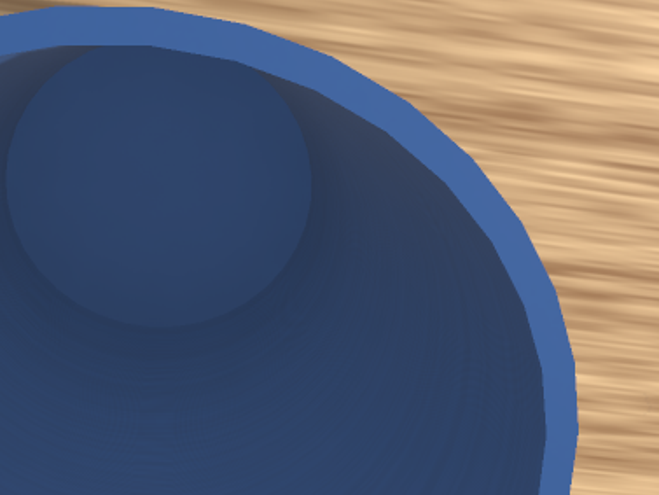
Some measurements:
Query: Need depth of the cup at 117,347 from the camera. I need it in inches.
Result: I'd say 6.6 in.
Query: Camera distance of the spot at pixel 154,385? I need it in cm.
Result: The depth is 16.0 cm.
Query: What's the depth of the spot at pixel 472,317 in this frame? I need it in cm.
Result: Estimated at 10.4 cm.
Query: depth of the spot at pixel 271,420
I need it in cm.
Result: About 14.7 cm from the camera.
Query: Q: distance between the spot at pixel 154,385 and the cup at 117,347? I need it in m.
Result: About 0.012 m.
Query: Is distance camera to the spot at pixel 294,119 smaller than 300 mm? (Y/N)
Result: Y
